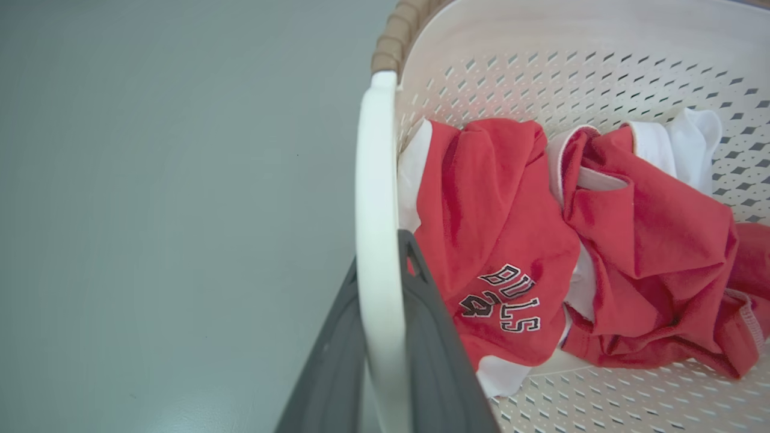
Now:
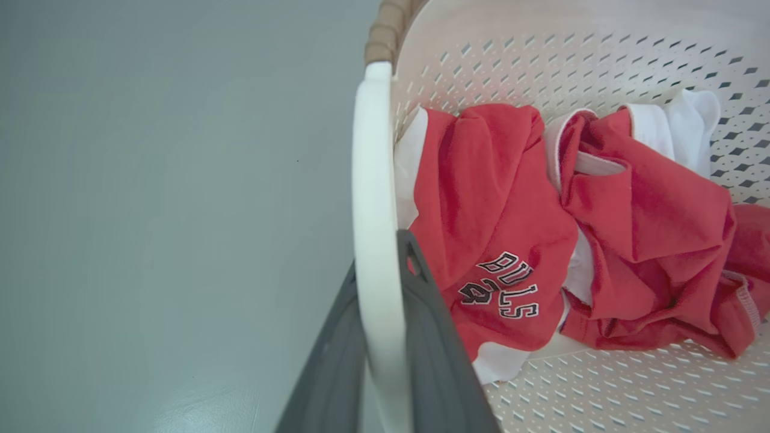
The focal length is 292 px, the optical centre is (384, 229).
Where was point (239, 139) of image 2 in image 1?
[245, 147]
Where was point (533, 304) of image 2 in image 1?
[534, 318]
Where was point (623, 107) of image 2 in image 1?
[625, 124]
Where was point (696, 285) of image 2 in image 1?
[699, 303]
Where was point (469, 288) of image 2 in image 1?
[470, 301]
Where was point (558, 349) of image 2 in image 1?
[559, 365]
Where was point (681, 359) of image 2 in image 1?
[684, 378]
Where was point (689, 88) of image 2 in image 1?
[691, 107]
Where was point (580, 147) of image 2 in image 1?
[582, 162]
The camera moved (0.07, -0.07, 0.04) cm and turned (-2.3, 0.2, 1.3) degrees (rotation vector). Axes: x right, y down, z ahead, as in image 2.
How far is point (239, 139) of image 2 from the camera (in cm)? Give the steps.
Match in image 1: (245, 147)
Lens distortion: small
With the camera's turn undone = (245, 147) rotated by (2.3, -0.2, -1.3) degrees = (240, 137)
Shift in y = 137 - 139 = -2 px, too small to triangulate
Estimated depth ≈ 23.1 cm
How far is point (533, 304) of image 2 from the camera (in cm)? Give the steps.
Match in image 1: (534, 318)
Lens distortion: small
With the camera's turn undone = (534, 318) rotated by (2.3, -0.2, -1.3) degrees = (533, 302)
Shift in y = 302 - 304 = -2 px, too small to triangulate
Estimated depth ≈ 16.1 cm
